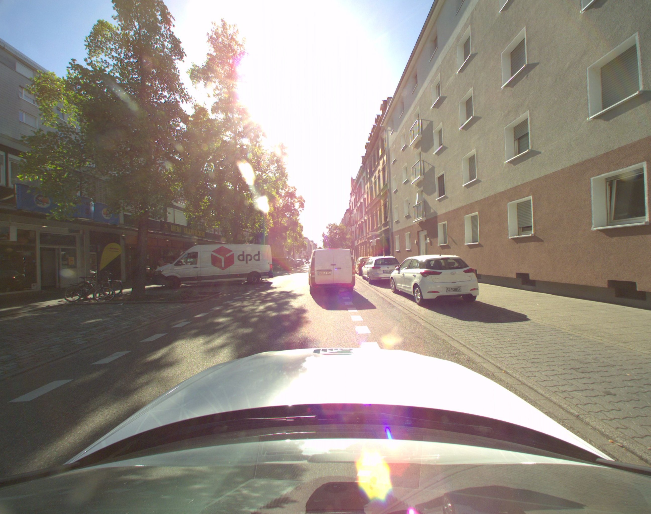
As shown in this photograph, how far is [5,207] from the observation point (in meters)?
10.8

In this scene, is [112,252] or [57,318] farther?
[112,252]

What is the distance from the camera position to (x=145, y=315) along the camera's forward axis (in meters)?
7.20

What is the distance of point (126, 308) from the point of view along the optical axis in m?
8.41

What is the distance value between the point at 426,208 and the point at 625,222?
1071 cm

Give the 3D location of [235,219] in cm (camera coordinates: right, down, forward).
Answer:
(-774, -289, 1986)

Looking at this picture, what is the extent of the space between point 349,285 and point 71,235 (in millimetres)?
16523

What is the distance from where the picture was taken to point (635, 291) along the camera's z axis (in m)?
5.78

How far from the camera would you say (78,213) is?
9.48 meters

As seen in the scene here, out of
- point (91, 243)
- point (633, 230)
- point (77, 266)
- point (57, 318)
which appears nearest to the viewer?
point (633, 230)

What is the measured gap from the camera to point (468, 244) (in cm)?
1183

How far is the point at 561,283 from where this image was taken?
24.4 feet

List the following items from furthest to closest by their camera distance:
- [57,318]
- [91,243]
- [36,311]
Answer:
[91,243] → [36,311] → [57,318]

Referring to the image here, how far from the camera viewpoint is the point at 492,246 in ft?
33.3

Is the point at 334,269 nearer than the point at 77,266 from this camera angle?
Yes

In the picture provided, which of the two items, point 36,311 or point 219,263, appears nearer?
point 36,311

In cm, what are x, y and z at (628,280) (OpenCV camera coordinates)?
(707, 59, 577)

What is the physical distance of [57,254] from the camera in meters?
13.3

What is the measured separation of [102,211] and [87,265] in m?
3.82

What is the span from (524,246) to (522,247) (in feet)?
0.47

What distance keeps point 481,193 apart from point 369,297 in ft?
22.9

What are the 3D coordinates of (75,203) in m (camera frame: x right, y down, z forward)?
(-9.79, -1.96, 9.37)

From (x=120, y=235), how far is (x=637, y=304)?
24.6 metres
